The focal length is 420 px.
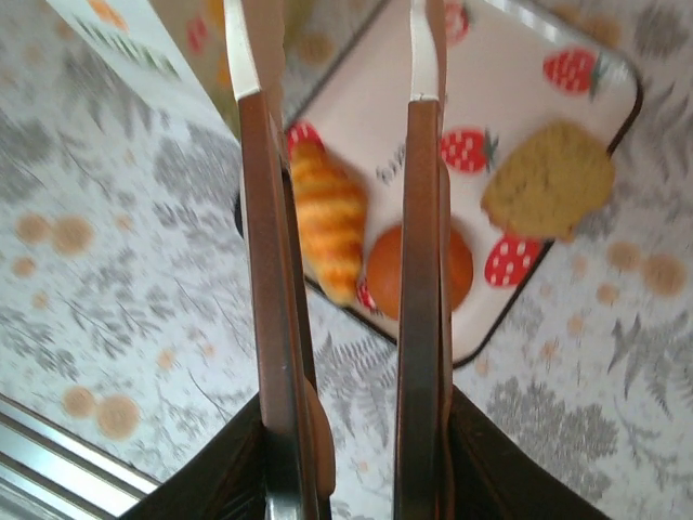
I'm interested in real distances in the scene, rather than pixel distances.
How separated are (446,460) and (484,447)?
0.044ft

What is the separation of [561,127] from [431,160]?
0.356m

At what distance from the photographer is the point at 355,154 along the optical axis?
0.409 metres

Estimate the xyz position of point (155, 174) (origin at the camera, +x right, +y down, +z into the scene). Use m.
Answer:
(-0.191, -0.088, 0.415)

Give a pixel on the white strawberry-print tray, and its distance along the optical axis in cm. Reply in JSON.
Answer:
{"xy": [509, 81], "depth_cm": 41.7}

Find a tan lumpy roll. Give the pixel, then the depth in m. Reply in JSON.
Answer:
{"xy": [547, 179], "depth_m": 0.372}

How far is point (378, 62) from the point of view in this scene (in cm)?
42.1

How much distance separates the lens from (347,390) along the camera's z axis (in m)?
0.386

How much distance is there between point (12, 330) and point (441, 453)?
467mm

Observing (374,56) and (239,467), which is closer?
(239,467)

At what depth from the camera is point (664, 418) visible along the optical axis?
0.375 metres

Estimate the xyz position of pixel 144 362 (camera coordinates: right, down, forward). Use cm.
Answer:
(-19.1, 9.2, 39.3)

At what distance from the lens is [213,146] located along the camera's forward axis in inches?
16.44

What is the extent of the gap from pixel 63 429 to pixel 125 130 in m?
0.293

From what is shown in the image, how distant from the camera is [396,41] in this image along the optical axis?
0.424m

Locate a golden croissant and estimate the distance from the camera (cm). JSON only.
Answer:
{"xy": [325, 222], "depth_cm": 35.1}

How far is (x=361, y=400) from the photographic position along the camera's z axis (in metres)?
0.384

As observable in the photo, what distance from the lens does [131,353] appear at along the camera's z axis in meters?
0.394

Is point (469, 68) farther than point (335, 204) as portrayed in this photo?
Yes

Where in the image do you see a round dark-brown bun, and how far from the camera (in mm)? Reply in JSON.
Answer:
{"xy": [383, 271], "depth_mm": 352}
